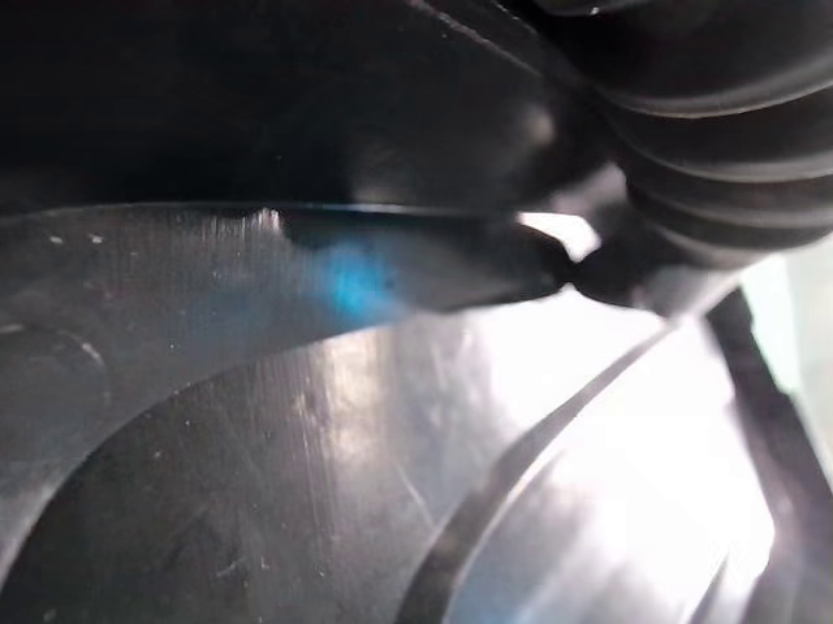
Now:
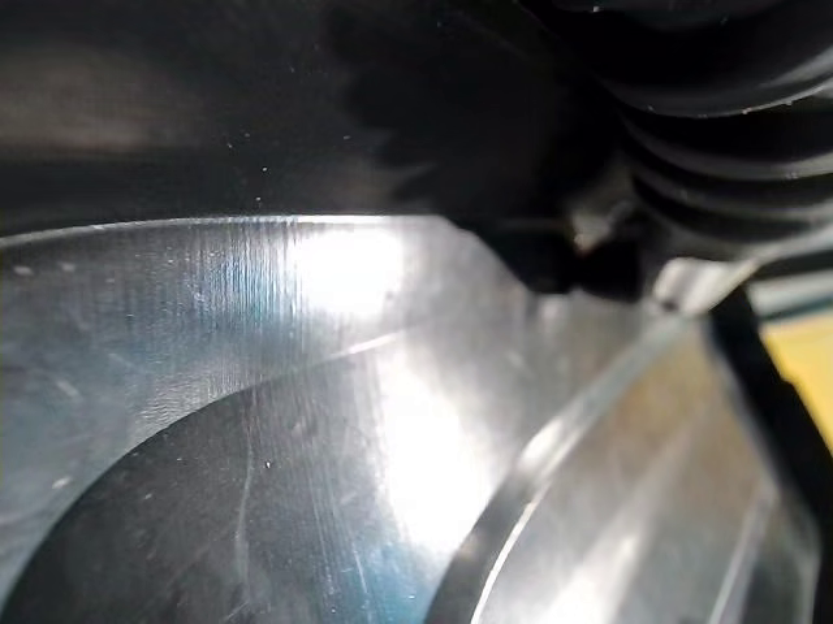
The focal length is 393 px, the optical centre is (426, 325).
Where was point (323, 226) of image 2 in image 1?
moved
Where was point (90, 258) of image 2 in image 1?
moved
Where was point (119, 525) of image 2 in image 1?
on the gripper
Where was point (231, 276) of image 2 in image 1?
moved
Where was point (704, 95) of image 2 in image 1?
on the gripper
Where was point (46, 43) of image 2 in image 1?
out of view
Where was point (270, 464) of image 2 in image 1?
moved
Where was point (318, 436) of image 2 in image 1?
moved
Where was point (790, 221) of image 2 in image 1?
on the gripper
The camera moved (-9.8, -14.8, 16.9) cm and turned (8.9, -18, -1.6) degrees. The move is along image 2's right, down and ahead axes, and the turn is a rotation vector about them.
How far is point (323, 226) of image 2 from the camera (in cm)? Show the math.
Match in image 1: it moved, so can't triangulate
Estimated depth ≈ 7.6 cm
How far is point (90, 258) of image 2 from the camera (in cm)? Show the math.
Match in image 1: it moved, so can't triangulate
Estimated depth ≈ 5.4 cm
